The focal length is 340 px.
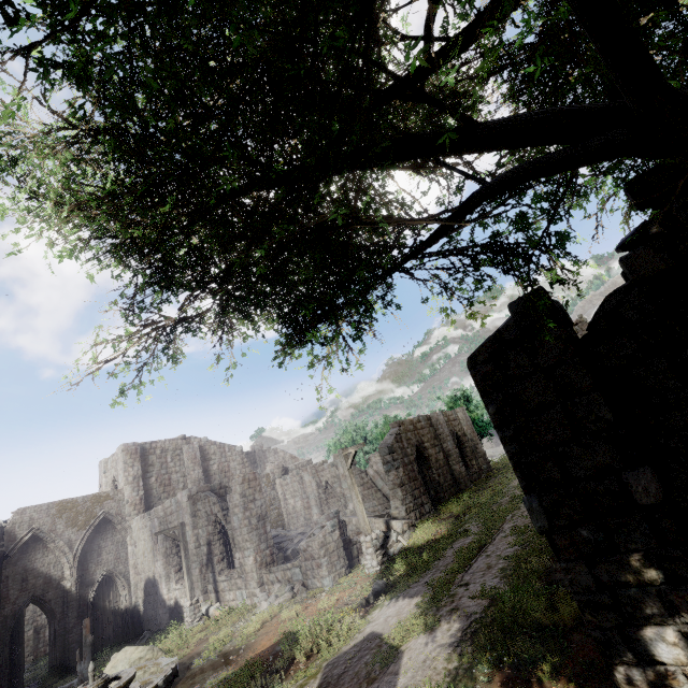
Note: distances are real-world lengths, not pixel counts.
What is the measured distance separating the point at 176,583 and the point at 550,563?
2240 cm

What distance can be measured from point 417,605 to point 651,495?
24.7 ft

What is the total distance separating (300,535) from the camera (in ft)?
90.1

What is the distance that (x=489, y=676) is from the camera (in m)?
5.53

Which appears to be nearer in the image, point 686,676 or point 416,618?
point 686,676

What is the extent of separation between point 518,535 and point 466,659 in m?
6.34

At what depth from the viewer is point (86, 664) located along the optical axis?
1314cm

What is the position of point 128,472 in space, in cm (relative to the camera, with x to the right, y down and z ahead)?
(-1733, 1033, 2766)

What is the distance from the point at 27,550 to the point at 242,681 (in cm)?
2221

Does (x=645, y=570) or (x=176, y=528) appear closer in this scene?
(x=645, y=570)

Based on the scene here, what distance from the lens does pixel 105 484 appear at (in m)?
30.1

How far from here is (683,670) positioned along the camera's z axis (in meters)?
3.42

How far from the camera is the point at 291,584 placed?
576 inches

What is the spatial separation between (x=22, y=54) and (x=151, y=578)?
30545mm

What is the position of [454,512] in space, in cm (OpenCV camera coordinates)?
(582, 889, 1817)

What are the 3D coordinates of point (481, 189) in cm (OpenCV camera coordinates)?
(105, -118, 263)

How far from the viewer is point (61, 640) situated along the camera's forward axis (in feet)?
68.8

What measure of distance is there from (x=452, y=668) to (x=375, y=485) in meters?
24.2

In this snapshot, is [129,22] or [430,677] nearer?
[129,22]

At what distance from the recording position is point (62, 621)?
21.4 meters

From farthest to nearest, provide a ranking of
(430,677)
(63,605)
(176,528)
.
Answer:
(63,605)
(176,528)
(430,677)

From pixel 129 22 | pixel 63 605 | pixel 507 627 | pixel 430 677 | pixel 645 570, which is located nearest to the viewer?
pixel 129 22

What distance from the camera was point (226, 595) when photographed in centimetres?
1802
